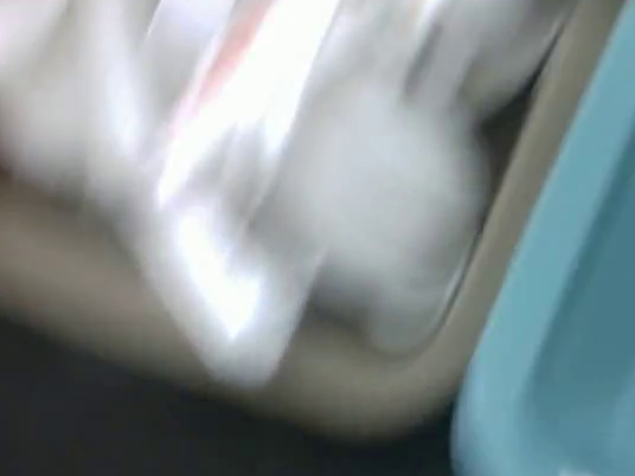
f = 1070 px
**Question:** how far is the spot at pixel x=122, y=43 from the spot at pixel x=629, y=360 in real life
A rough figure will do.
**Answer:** 17 cm

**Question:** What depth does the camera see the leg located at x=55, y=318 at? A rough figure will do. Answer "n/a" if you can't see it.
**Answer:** n/a

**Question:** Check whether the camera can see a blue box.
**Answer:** yes

